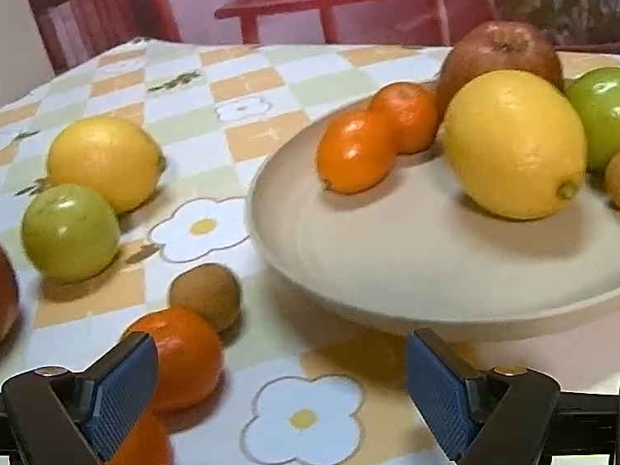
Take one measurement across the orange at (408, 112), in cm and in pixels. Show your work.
Physical size ≈ 3.6 cm
Opposite edges: (389, 85), (431, 144)
Size in pixels = √((431 − 389)² + (144 − 85)²) = 72 px
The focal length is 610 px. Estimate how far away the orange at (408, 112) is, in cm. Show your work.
Distance from the camera = focal length × physical size / size in pixels = 610 × 3.6 / 72 = 30.5 cm
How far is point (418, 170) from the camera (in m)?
0.286
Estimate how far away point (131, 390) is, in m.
0.112
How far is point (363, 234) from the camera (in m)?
0.256
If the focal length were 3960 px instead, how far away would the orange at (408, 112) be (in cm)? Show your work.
Distance from the camera = focal length × physical size / size in pixels = 3960 × 3.6 / 72 = 198.0 cm
